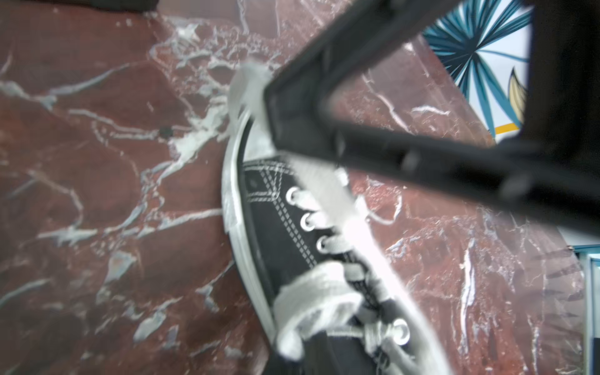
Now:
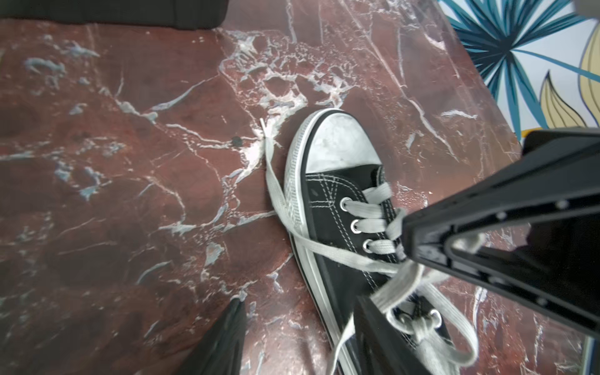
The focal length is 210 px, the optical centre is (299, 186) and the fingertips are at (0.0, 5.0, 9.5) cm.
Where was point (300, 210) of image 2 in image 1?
[236, 205]
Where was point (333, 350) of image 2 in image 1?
out of view
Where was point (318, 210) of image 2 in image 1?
[258, 205]
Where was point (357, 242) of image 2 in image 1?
[309, 241]
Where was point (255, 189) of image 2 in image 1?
[187, 185]
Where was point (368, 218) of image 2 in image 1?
[322, 211]
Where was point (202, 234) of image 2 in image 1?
[105, 241]
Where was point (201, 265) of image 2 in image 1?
[99, 282]
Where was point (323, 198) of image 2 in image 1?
[264, 189]
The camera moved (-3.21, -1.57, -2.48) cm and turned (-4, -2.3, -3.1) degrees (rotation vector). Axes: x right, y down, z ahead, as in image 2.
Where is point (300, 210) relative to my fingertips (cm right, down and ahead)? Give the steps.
Same point in image 1: (236, 205)
Lens distortion: small
With the camera's turn undone = (236, 205) rotated by (4, 2.3, 3.1) degrees = (245, 187)
Disparity in x = 245 - 300 = -55 px
Pixels from centre = 245 - 299 = -54 px
Depth = (focal length * move right - pixels from centre * move ahead) / disparity = (210 * (-3.21) - (-54) * (-2.48)) / (-55) = (-674.1 - 133.92) / (-55) = -808.02 / (-55) = 14.7 cm
Right of the camera: about 0.1 cm
Down from the camera: about 1.5 cm
Offset = (right, down, depth) - fingertips = (0.1, 1.5, 14.7) - (0.0, 5.0, 9.5) = (0.1, -3.5, 5.2) cm
If I closed now, would that point be between the fingertips? no
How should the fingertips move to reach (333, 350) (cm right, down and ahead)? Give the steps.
Same point in image 1: out of view, so can't triangulate
Estimated depth: about 13.5 cm
Right of the camera: about 2.2 cm
Down from the camera: about 9.9 cm
Offset = (right, down, depth) - fingertips = (2.2, 9.9, 13.5) - (0.0, 5.0, 9.5) = (2.2, 4.9, 4.0) cm
If I closed now, would that point be between the fingertips? no
